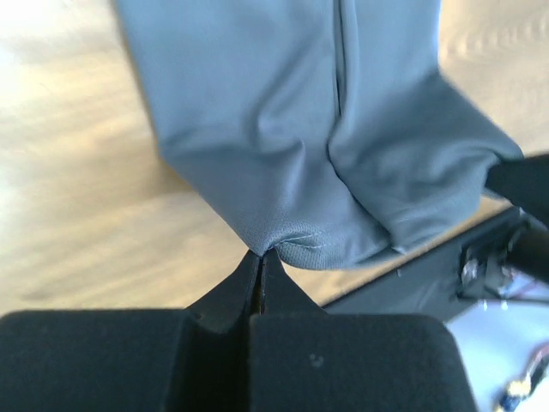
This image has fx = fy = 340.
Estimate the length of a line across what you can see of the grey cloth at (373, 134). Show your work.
True size ≈ 19.3 cm
Edges: (157, 134), (504, 134)
Size in pixels = 504 − 157 = 347 px
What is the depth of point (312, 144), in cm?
21.5
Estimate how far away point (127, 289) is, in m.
0.202
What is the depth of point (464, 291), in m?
0.409
